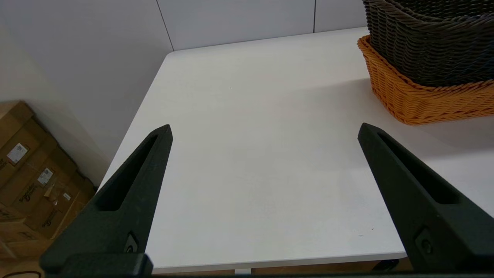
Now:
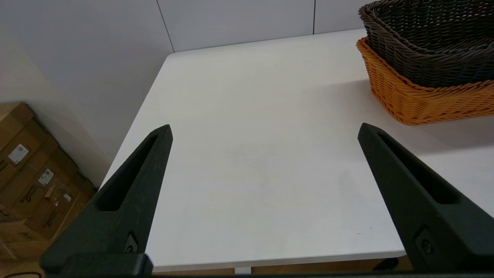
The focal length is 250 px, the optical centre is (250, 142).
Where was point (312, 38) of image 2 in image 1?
[312, 36]
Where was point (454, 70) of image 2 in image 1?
[456, 70]
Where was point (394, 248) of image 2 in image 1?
[395, 249]
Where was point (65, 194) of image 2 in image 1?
[64, 193]
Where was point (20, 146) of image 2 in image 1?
[19, 145]
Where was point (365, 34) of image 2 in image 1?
[366, 32]
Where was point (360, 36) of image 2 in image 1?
[361, 34]
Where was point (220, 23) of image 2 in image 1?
[220, 21]
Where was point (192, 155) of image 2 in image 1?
[191, 155]
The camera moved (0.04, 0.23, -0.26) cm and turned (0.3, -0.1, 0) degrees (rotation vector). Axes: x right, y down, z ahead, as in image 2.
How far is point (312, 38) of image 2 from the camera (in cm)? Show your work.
Match in image 1: (312, 36)
Lens distortion: small
With the camera's turn undone = (312, 36) rotated by (-0.3, 0.1, 0) degrees = (312, 37)
Parallax in y = 37 - 38 = -1 px, too small to triangulate
Depth by eye: about 67.1 cm
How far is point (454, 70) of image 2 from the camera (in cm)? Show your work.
Match in image 1: (456, 70)
Lens distortion: small
With the camera's turn undone = (456, 70) rotated by (-0.3, 0.1, 0) degrees = (456, 71)
Parallax in x = 456 - 454 = 2 px, too small to triangulate
Depth by eye: about 32.7 cm
